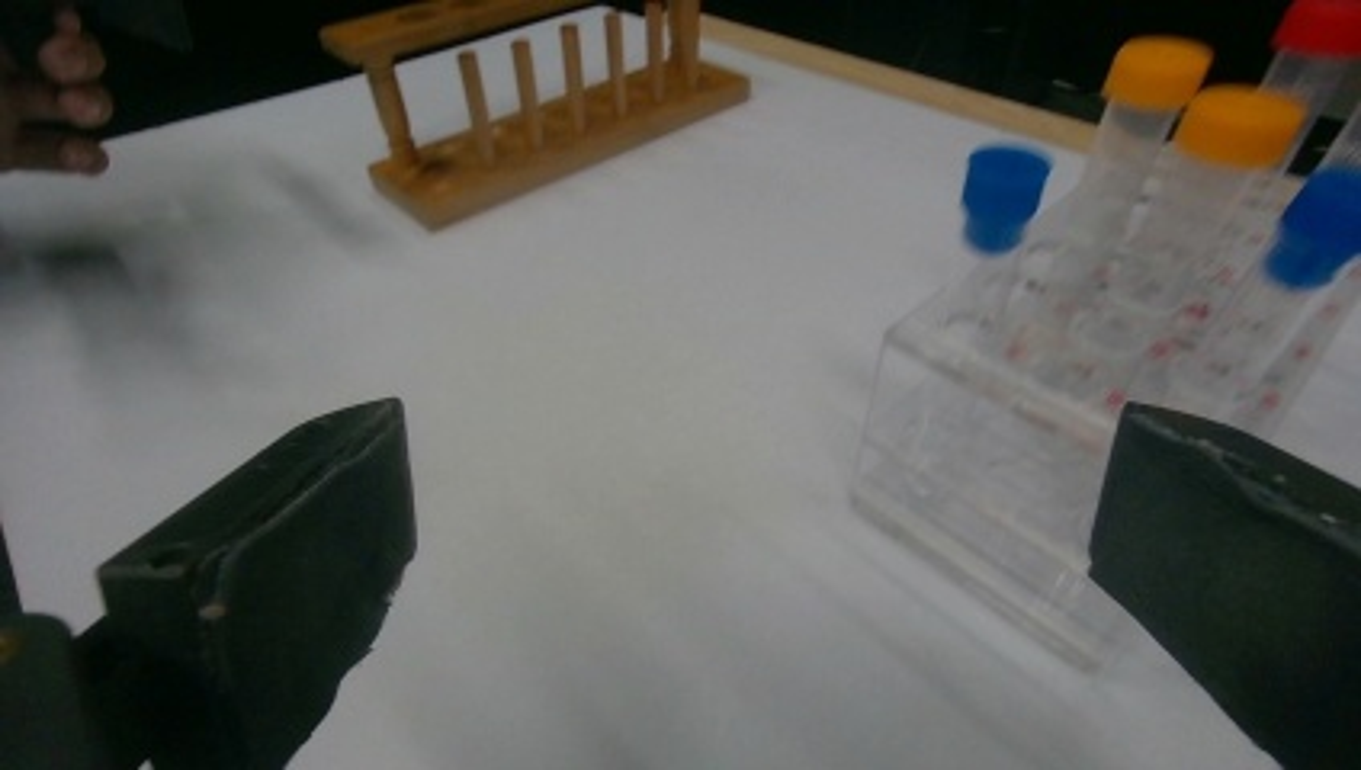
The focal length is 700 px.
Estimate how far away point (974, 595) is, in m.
0.201
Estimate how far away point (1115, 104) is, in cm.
18.5
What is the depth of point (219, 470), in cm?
24.2
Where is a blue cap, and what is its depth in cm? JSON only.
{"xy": [1009, 168], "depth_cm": 14.3}
